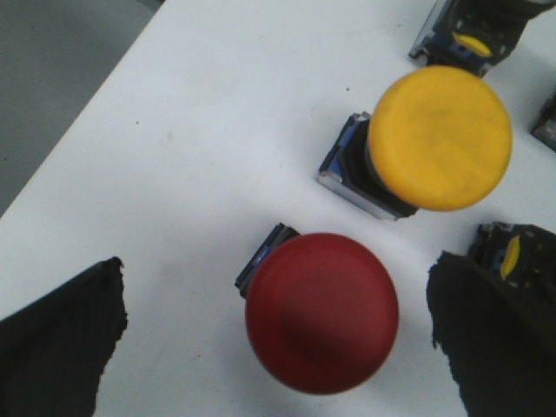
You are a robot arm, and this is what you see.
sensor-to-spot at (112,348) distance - 9.3 centimeters
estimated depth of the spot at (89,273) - 8.8 centimeters
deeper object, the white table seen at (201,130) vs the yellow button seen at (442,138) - The white table
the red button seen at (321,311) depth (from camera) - 10.4 centimeters
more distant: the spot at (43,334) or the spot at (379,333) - The spot at (379,333)
